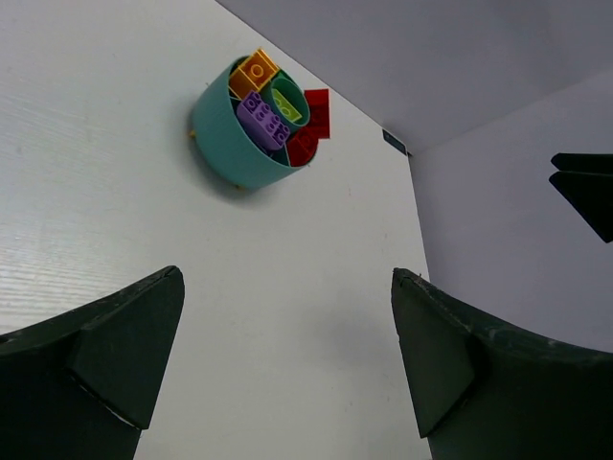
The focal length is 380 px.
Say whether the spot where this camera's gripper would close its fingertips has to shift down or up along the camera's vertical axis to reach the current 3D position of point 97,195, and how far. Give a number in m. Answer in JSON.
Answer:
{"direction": "up", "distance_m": 0.055}

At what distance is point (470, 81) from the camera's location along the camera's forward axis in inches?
30.36

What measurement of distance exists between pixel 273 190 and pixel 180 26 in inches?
10.14

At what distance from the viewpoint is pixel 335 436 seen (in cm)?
50.6

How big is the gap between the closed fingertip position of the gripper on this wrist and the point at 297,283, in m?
0.391

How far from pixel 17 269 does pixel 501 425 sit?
14.01 inches

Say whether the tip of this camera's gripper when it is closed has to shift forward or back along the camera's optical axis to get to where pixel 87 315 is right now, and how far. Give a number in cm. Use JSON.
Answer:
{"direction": "back", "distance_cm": 5.7}

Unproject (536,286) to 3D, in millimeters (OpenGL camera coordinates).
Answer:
(479, -106, -752)

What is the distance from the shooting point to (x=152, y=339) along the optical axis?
0.391 ft

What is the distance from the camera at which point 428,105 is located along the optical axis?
83.8 cm

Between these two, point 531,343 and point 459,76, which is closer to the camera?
point 531,343

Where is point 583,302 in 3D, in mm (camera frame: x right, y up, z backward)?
(531, -128, -693)

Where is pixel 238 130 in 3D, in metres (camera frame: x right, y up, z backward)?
(-0.065, 0.110, -0.404)

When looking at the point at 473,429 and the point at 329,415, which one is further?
the point at 329,415

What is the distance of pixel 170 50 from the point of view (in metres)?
0.486

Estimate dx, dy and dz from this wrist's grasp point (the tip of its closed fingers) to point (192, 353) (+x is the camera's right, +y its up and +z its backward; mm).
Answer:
(-106, -108, -243)

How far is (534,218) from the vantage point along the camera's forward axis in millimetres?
780

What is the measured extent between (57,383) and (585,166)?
0.517 metres

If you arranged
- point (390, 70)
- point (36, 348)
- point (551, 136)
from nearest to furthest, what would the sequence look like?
1. point (36, 348)
2. point (390, 70)
3. point (551, 136)

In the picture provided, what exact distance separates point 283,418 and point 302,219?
0.914 feet

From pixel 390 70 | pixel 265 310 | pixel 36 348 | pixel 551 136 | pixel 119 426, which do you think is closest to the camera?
pixel 36 348

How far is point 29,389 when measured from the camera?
66mm

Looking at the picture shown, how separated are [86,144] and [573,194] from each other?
484mm

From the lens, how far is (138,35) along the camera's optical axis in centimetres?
45.6

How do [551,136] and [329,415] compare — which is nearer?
[329,415]

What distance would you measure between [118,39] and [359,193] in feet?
1.538

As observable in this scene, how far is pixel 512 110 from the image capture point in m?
0.856
